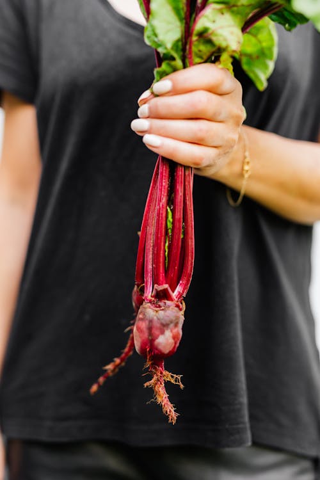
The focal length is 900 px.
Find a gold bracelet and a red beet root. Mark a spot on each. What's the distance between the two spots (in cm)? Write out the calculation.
Gold bracelet: at (244, 174), depth: about 85.2 cm
Red beet root: at (159, 328), depth: about 70.6 cm
Gap across the image: about 15.4 cm
Depth gap = 85.2 - 70.6 = 14.6 cm
Total distance = sqrt(gap across the image^2 + depth gap^2) = sqrt(15.4^2 + 14.6^2) = 21.2 cm
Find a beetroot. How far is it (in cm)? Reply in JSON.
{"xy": [161, 278], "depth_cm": 71.8}
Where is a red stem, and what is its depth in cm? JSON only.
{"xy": [151, 240], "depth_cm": 72.3}
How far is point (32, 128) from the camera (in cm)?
103.8
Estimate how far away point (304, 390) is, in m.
0.929
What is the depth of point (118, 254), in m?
0.935
